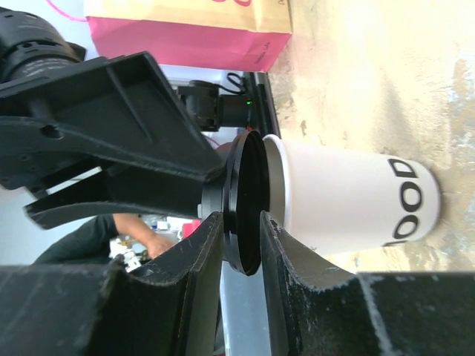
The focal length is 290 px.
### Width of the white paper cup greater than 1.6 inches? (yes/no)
Yes

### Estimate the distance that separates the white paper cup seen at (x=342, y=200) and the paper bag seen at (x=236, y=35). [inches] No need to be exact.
13 inches

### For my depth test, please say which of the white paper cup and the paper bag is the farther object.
The paper bag

